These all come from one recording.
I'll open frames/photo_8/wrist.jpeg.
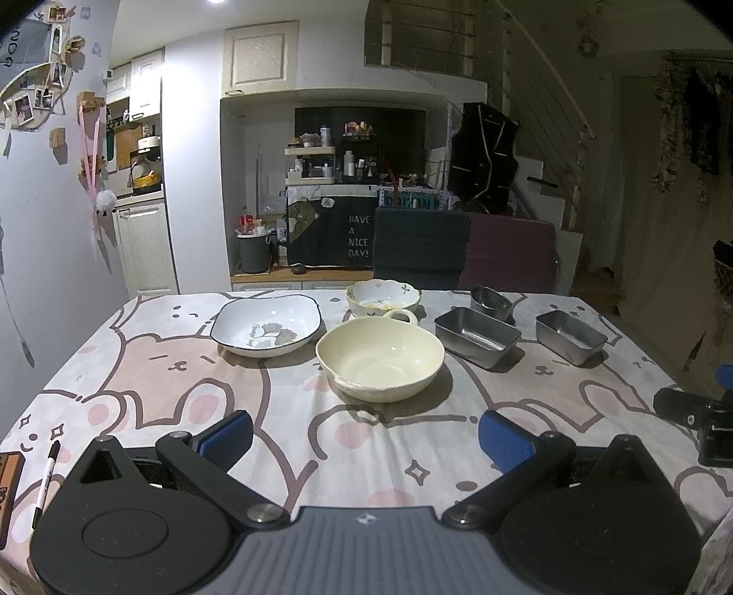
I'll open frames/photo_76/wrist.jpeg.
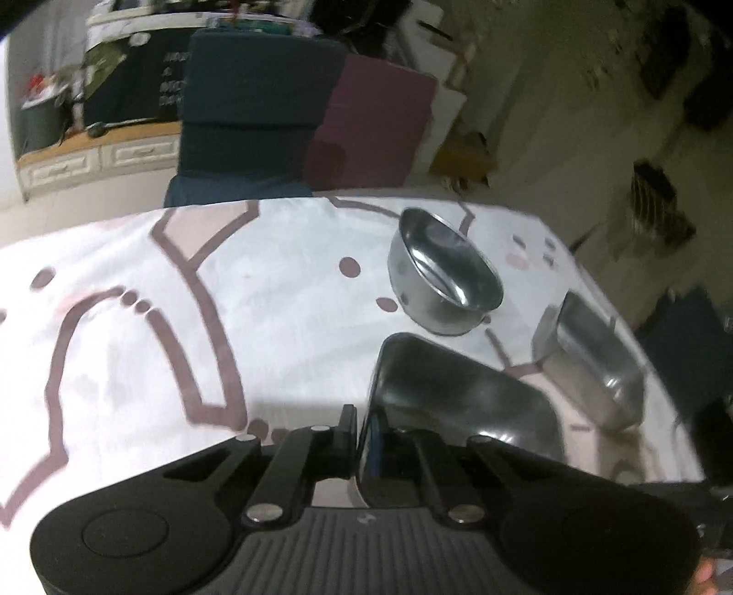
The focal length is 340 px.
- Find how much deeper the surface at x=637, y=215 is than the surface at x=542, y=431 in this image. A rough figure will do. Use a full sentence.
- The extra depth of the surface at x=637, y=215 over the surface at x=542, y=431 is 3 ft.
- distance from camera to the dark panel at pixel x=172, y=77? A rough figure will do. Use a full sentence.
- In camera coordinates, the dark panel at pixel x=172, y=77 has a depth of 3 ft.
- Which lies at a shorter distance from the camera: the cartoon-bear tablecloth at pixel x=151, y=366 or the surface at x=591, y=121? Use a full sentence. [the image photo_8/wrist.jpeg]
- Out of the cartoon-bear tablecloth at pixel x=151, y=366 and the surface at x=591, y=121, closest to the camera is the cartoon-bear tablecloth at pixel x=151, y=366.
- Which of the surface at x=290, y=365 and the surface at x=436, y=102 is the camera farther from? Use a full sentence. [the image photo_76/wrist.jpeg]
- Of the surface at x=290, y=365 and the surface at x=436, y=102, the one with the larger depth is the surface at x=436, y=102.
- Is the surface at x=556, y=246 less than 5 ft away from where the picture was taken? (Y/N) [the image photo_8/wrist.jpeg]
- N
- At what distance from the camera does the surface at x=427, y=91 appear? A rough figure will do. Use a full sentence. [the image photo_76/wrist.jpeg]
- The photo places the surface at x=427, y=91 at a depth of 5 ft.
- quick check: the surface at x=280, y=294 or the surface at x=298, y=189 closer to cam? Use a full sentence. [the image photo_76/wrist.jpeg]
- Between the surface at x=280, y=294 and the surface at x=298, y=189, the lens is nearest to the surface at x=280, y=294.
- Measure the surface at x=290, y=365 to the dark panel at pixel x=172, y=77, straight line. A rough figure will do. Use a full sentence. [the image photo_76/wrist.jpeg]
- Measured point to point, the surface at x=290, y=365 and the dark panel at pixel x=172, y=77 are 6 ft apart.
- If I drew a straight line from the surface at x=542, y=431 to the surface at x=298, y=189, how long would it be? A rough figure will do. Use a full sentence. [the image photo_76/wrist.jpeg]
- The real-world distance between the surface at x=542, y=431 and the surface at x=298, y=189 is approximately 3 ft.
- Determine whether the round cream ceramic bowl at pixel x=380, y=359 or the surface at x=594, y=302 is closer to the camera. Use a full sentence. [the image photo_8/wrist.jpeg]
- Checking the round cream ceramic bowl at pixel x=380, y=359 against the surface at x=594, y=302, the one with less depth is the round cream ceramic bowl at pixel x=380, y=359.
